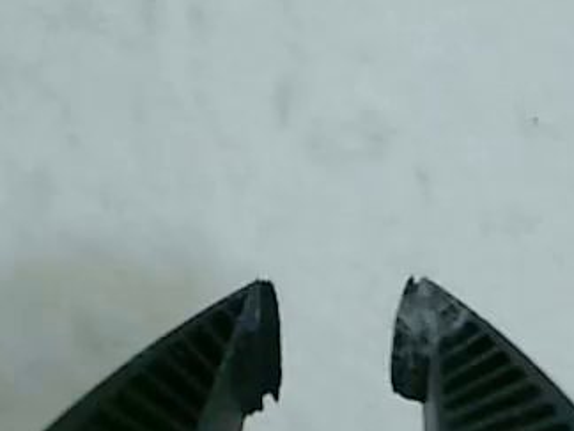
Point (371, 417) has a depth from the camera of 7.0 inches.
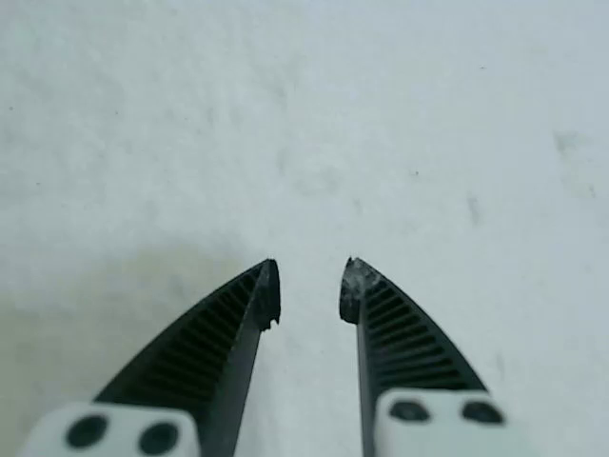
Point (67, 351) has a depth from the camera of 5.6 inches.
